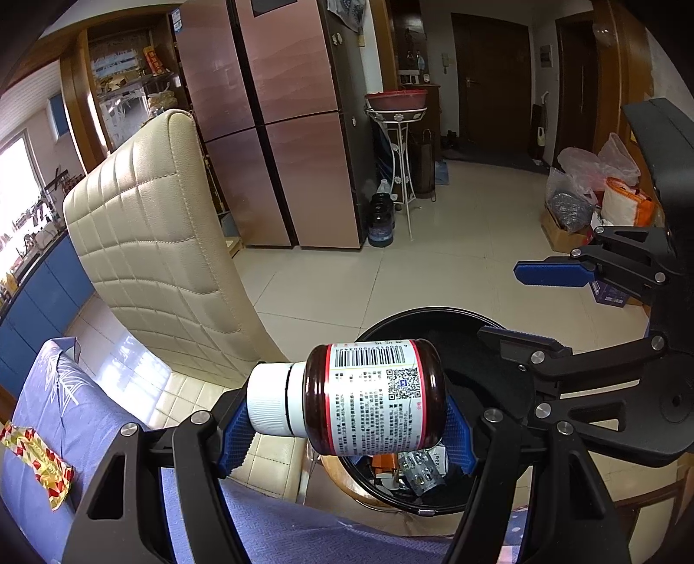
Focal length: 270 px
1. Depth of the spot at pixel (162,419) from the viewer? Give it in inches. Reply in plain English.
Approximately 18.4 inches.
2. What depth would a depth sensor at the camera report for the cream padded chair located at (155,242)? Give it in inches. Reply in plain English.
Looks like 9.1 inches.
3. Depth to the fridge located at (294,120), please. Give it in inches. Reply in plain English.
40.1 inches or so.
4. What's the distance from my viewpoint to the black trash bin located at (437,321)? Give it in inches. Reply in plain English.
Looks like 11.8 inches.
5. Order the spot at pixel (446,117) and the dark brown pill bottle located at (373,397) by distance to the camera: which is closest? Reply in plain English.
The dark brown pill bottle located at (373,397).
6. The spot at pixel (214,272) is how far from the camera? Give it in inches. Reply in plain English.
9.6 inches or so.
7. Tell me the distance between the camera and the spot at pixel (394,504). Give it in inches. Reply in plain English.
Maybe 6.2 inches.
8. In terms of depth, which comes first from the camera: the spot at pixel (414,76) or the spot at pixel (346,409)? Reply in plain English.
The closer one is the spot at pixel (346,409).
